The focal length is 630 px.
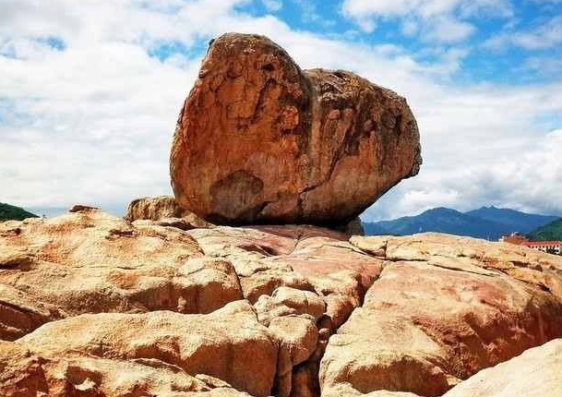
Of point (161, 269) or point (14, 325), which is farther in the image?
point (161, 269)

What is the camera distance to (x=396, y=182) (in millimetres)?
19351

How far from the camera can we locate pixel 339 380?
795 centimetres

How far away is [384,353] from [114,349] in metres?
3.54

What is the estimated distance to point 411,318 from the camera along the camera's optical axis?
34.4ft

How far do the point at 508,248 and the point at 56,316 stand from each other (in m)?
10.4

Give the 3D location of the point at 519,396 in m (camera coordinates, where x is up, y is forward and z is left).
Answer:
(-1.97, 6.19, -2.37)

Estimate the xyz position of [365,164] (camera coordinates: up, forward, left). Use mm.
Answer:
(991, 18371, -2497)

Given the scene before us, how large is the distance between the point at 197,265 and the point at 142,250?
3.28 ft

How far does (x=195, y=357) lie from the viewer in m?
6.93

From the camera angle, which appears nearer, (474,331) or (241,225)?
(474,331)

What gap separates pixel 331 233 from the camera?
16398mm

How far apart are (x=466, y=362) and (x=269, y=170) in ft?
28.6

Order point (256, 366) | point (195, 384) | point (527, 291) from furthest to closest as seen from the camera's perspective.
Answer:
point (527, 291) → point (256, 366) → point (195, 384)

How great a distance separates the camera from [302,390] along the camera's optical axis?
26.5 ft

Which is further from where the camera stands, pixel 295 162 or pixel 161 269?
pixel 295 162

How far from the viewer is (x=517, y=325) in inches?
438

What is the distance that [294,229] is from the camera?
16102 mm

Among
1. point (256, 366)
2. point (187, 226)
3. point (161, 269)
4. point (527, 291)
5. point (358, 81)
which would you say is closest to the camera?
point (256, 366)

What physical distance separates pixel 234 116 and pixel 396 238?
225 inches

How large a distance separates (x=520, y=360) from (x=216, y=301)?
4149 millimetres

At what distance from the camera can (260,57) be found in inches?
664

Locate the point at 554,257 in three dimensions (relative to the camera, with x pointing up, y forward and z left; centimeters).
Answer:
(-136, 1442, -634)
